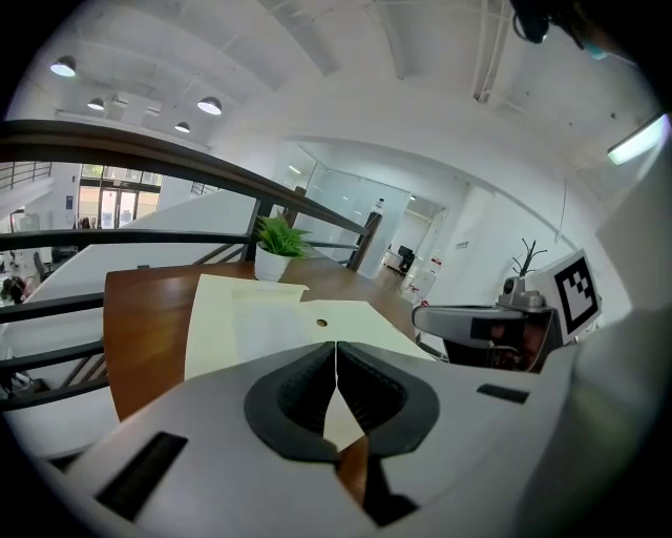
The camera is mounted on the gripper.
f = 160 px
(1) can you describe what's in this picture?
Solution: a wide fisheye view from a gripper over a brown wooden table with pale yellow paper and a potted plant, next to a dark railing in a bright white indoor space.
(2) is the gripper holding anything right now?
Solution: no, there's nothing gripped between its black fingers.
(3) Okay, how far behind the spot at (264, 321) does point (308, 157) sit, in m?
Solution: 3.34 meters
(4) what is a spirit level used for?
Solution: it's used to check whether a surface is perfectly horizontal or vertical.
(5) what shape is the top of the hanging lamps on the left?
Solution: round, like a dome
